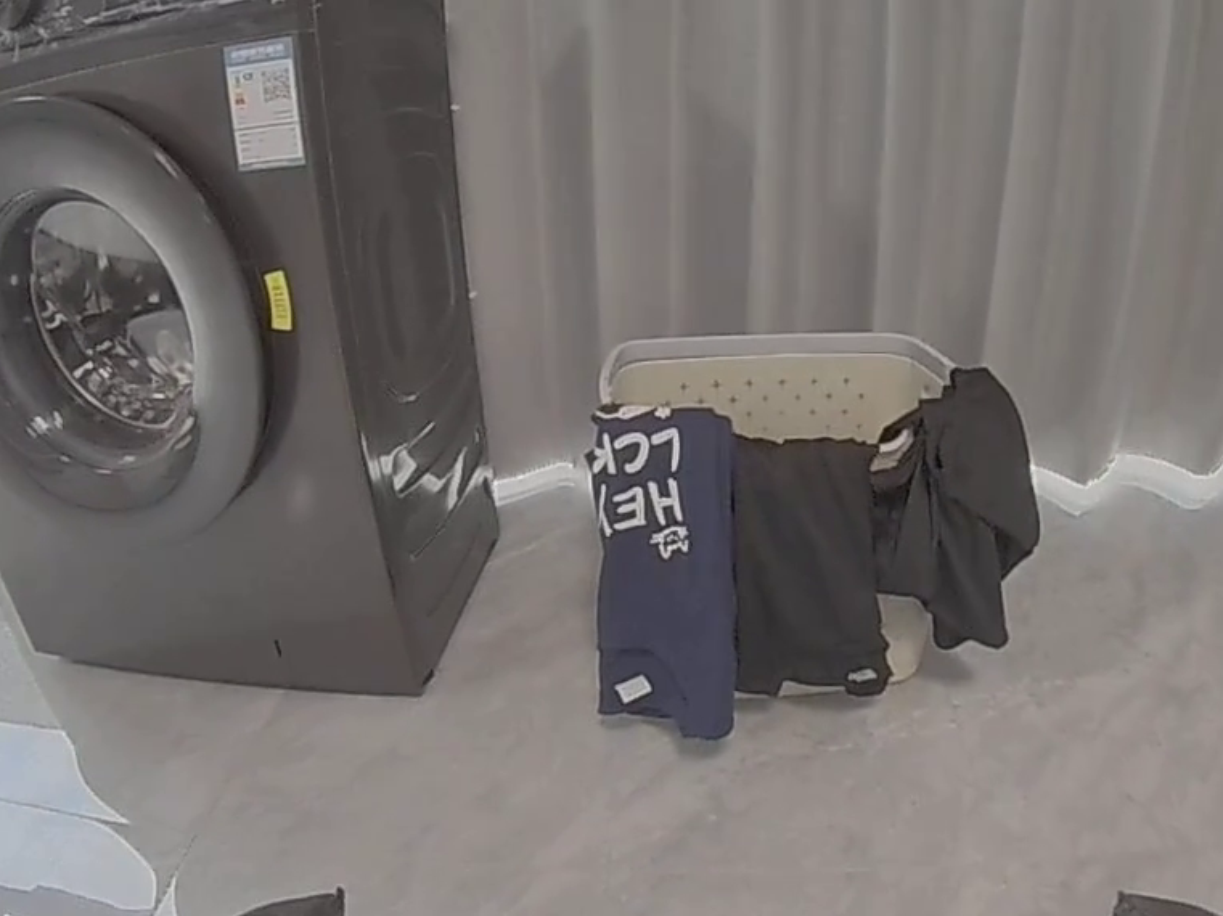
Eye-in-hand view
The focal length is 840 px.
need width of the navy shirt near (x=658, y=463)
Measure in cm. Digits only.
12.9
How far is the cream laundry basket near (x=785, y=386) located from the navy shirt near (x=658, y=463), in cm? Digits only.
31.8
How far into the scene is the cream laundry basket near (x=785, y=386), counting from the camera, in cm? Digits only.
102.8
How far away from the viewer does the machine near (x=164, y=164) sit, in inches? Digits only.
24.7
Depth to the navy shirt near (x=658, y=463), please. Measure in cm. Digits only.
76.1
